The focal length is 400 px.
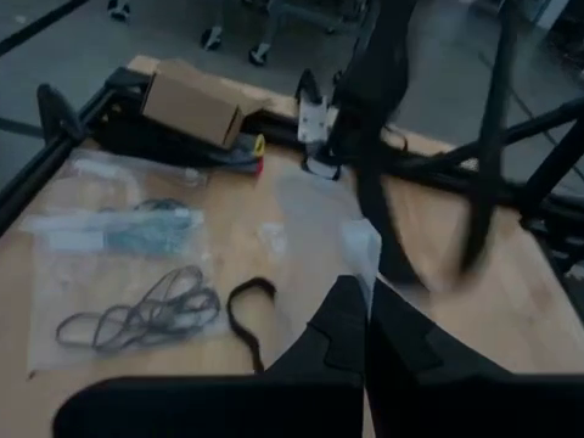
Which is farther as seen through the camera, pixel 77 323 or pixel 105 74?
pixel 105 74

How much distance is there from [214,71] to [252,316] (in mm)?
2236

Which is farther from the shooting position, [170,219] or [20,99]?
[20,99]

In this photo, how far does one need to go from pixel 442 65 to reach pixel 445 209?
3637mm

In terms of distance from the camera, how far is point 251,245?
0.477 metres

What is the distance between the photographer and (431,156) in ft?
2.189

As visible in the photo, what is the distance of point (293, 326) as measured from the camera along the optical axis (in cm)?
41.0

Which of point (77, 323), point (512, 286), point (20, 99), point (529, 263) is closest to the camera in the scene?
point (77, 323)

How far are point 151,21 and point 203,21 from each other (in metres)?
0.391

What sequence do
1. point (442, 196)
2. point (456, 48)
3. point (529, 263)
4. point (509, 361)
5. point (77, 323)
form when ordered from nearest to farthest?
point (77, 323), point (509, 361), point (529, 263), point (442, 196), point (456, 48)

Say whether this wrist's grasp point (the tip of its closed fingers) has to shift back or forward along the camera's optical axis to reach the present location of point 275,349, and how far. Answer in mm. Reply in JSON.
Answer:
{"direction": "forward", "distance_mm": 278}

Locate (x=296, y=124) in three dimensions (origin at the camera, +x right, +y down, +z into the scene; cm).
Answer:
(0.9, -16.3, 68.3)

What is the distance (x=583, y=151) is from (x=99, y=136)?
73.4cm

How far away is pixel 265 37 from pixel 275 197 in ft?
8.004

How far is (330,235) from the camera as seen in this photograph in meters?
0.519

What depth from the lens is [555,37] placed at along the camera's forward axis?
5162mm

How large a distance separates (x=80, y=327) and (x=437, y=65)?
4007mm

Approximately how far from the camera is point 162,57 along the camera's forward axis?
2.341 metres

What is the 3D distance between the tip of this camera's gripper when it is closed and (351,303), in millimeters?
24

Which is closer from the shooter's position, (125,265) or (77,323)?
(77,323)

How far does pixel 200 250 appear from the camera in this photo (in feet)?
1.469

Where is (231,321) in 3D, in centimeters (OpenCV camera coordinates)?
(-5.9, 10.2, 39.5)

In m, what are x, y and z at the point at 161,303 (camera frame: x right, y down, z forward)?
(-0.125, 0.082, 0.390)

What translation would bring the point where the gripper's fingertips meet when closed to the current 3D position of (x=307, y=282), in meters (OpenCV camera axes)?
(-0.001, 0.054, 0.348)

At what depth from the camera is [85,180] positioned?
481mm

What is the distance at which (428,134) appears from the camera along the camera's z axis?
100.40 inches

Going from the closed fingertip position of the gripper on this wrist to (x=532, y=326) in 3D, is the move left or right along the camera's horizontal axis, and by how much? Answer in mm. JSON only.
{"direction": "right", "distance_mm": 301}
